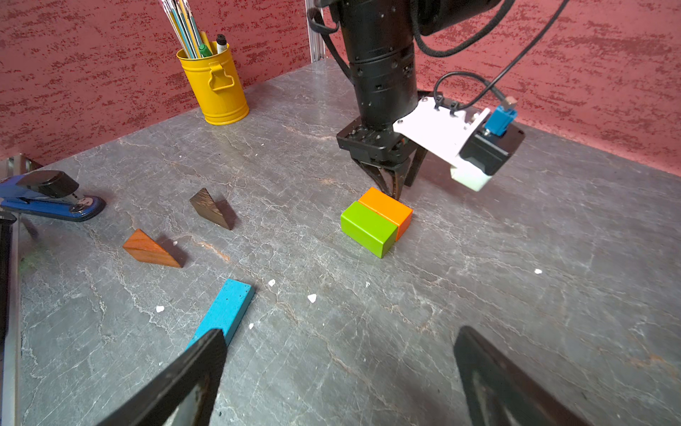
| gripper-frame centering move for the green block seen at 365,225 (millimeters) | 30 to the right, 48 down |
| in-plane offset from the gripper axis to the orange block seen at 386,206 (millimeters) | 57 to the right, 37 down |
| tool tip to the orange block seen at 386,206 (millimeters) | 205 |
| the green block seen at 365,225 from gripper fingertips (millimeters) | 179 |
